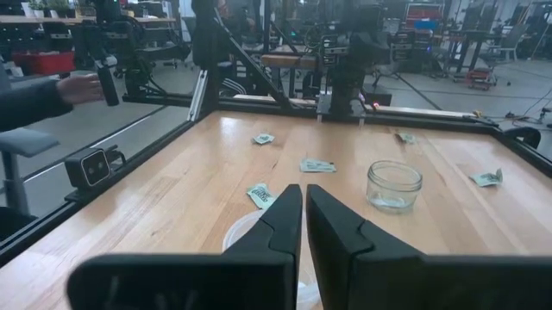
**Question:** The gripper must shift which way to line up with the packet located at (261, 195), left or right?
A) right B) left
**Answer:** B

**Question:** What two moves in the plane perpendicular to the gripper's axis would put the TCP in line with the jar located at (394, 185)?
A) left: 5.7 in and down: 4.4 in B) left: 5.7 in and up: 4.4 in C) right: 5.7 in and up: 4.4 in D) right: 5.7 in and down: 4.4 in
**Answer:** D

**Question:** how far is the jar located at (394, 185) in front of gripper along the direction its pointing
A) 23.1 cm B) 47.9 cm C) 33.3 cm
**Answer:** A

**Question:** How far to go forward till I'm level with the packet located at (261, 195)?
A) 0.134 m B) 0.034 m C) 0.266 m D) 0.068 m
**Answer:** C

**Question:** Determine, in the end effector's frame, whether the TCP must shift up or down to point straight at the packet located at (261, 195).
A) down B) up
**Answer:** A

